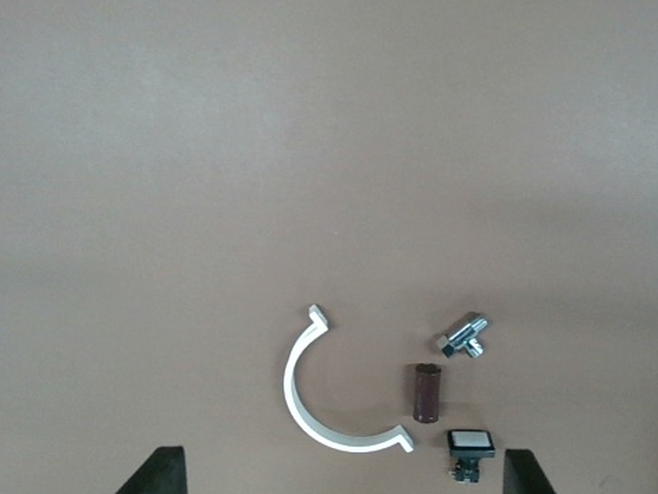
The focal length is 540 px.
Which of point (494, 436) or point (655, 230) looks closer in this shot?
point (655, 230)

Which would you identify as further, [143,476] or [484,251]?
[484,251]

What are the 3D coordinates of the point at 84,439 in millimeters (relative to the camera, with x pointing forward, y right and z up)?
(644, -285, -225)

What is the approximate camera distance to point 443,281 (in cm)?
58.2

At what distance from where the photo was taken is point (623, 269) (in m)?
0.56

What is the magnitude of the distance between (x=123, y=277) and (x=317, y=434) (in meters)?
0.28

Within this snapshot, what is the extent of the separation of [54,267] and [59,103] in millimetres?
172

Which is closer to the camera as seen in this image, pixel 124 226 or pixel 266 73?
pixel 266 73

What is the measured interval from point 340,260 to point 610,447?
0.39m

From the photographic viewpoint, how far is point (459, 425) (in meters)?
0.61

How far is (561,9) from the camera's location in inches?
20.69

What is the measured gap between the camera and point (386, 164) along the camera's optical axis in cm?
56.5

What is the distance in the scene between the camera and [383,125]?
55.9 centimetres

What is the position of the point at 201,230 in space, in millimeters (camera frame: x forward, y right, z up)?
(592, -135, 17)

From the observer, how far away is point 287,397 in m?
0.60

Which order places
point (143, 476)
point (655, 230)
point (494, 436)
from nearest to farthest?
point (143, 476)
point (655, 230)
point (494, 436)

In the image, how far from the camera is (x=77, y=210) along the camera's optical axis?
0.60 meters

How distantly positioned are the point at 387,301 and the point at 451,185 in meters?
0.14

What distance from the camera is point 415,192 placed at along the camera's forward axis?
1.862 feet

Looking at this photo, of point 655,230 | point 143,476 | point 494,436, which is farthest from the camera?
point 494,436

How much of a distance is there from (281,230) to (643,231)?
1.284 ft

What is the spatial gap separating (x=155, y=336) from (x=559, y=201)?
1.533 ft

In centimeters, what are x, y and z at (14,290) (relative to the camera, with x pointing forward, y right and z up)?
(61.8, -34.2, -4.8)
